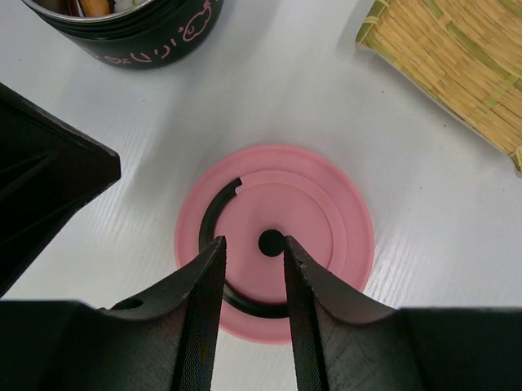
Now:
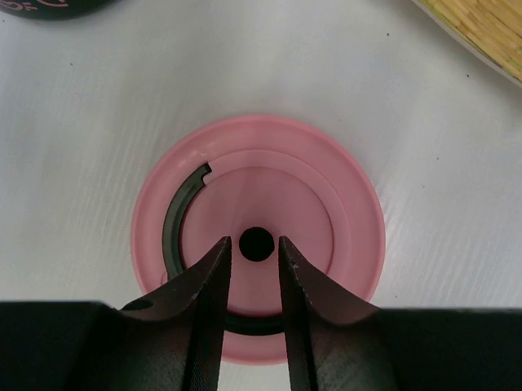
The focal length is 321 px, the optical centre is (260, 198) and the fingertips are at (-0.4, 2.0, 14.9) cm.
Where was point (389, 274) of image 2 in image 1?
[377, 278]
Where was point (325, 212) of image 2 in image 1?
[327, 222]
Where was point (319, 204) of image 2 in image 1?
[323, 216]
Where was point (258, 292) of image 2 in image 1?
[269, 283]
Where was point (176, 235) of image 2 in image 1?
[210, 230]
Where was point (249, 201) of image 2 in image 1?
[268, 209]
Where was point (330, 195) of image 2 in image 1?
[332, 209]
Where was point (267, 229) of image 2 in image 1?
[281, 232]
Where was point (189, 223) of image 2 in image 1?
[221, 222]
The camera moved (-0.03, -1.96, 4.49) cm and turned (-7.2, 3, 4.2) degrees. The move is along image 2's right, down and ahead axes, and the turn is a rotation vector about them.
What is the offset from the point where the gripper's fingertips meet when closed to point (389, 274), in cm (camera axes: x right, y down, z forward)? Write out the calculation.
Match in image 1: (377, 278)
Lens distortion: small
Corrected for the turn = (377, 278) rotated by (7.2, -3, -4.2) degrees = (360, 227)
Disparity in y = 227 − 274 = -47 px
Pixels from centre = 227 − 198 = 29 px
Depth = (focal length × move down − pixels from centre × move ahead) ÷ disparity = (321 × (-1.96) − 29 × 4.49) ÷ (-47) = (-629.16 − 130.21) ÷ (-47) = -759.37 ÷ (-47) = 16.2 cm
Right of the camera = (x − centre x) × depth ÷ focal length = (389 − 260) × 16.2 ÷ 321 = 6.5 cm
Down from the camera = (y − centre y) × depth ÷ focal length = (274 − 198) × 16.2 ÷ 321 = 3.8 cm
Offset = (right, down, depth) − fingertips = (6.5, 3.8, 16.2) − (-0.4, 2.0, 14.9) = (6.9, 1.8, 1.3) cm
Between the fingers? no
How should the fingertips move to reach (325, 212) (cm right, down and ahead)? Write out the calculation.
Match in image 1: (327, 222)
Lens distortion: small
Corrected for the turn = (327, 222) rotated by (7.2, -3, -4.2) degrees = (310, 177)
Disparity in y = 177 − 212 = -35 px
Pixels from centre = 177 − 198 = -21 px
Depth = (focal length × move down − pixels from centre × move ahead) ÷ disparity = (321 × (-1.96) − (-21) × 4.49) ÷ (-35) = (-629.16 − (-94.29)) ÷ (-35) = -534.87 ÷ (-35) = 15.3 cm
Right of the camera = (x − centre x) × depth ÷ focal length = (325 − 260) × 15.3 ÷ 321 = 3.1 cm
Down from the camera = (y − centre y) × depth ÷ focal length = (212 − 198) × 15.3 ÷ 321 = 0.7 cm
Offset = (right, down, depth) − fingertips = (3.1, 0.7, 15.3) − (-0.4, 2.0, 14.9) = (3.5, -1.3, 0.4) cm
Between the fingers? maybe
